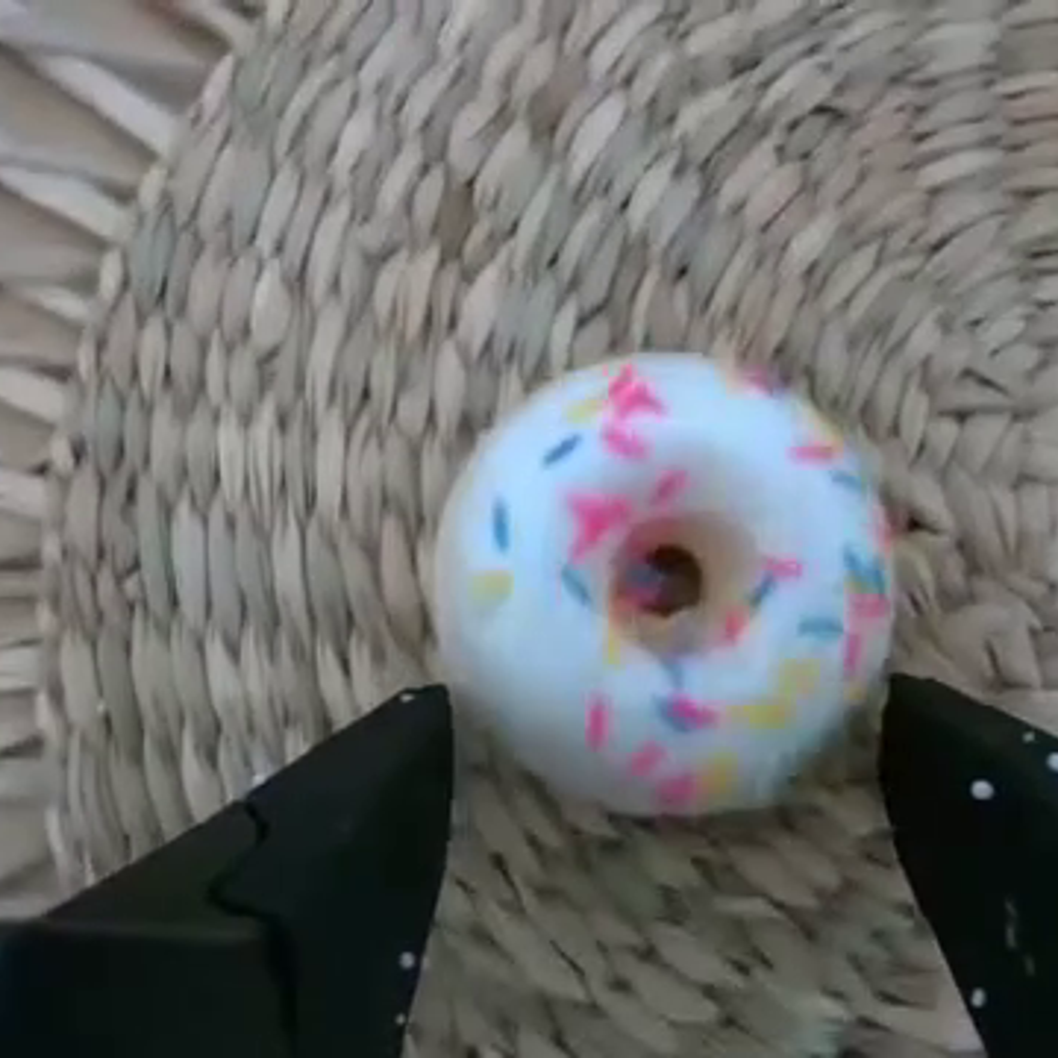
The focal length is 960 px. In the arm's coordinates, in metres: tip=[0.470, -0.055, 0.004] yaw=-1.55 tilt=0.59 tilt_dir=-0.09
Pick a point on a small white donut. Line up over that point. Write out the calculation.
Small white donut: pixel (662, 618)
Where the gripper would land: (656, 705)
Error right in the picture ~ -0.002 m
Error up in the picture ~ 0.008 m
Picture right, in the arm's axes = (cos(yaw), sin(yaw)) = (cos(-1.55), sin(-1.55)) = (0.021, -1.000)
Picture up, in the arm's axes = (-sin(yaw), cos(yaw)) = (1.000, 0.021)
Move = error right * picture right + error up * picture up = -0.002 * (0.021, -1.000) + 0.008 * (1.000, 0.021) = (0.008, 0.002) m
Target = tip + move = (0.470, -0.055) + (0.008, 0.002) = (0.478, -0.053) m
Length of the move = sqrt(0.008**2 + 0.002**2) = 0.008 m
Already lined up (within 0.02 m)? 0.008 < 0.02, so yes
